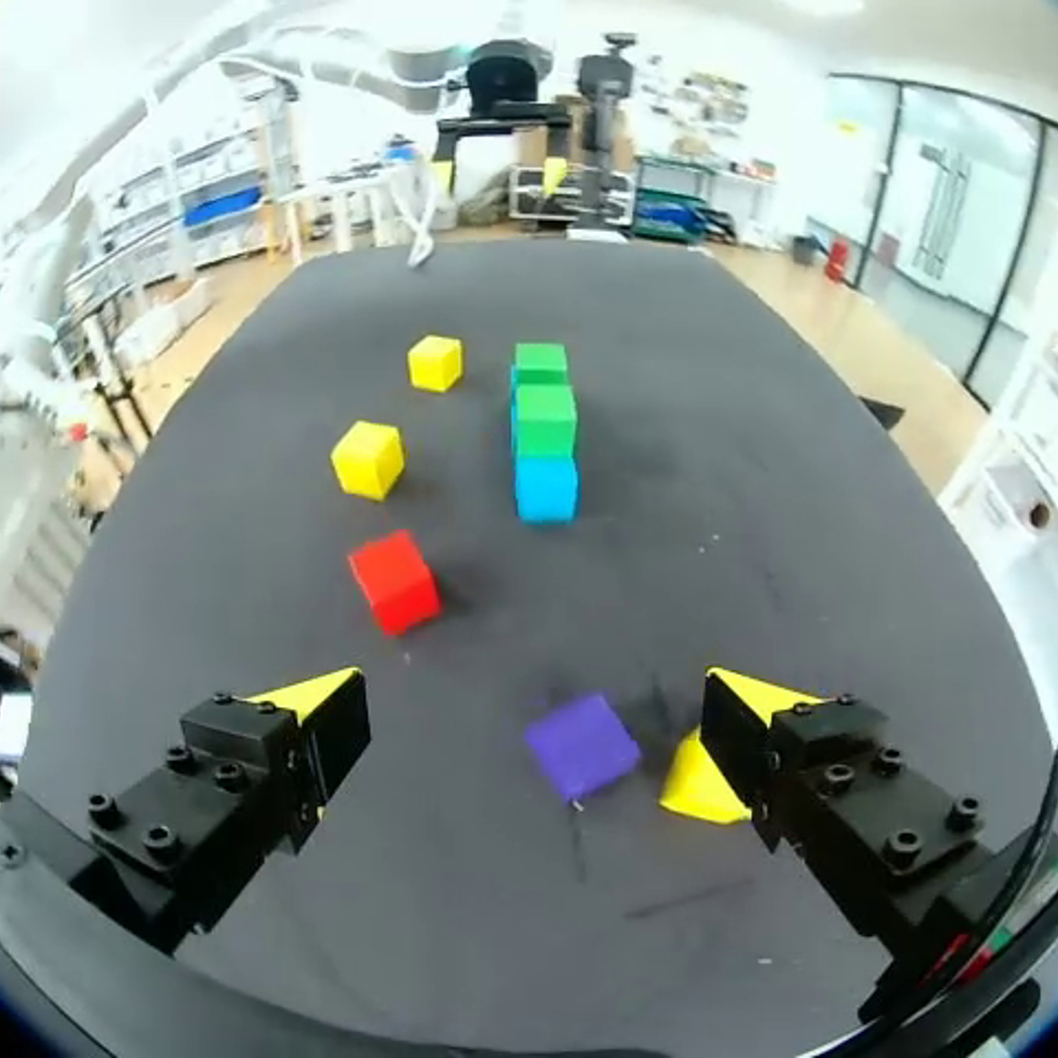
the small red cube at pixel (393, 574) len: 4.2 centimeters.
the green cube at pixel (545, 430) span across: 3.0 centimeters.
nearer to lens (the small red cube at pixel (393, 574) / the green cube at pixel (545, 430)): The small red cube.
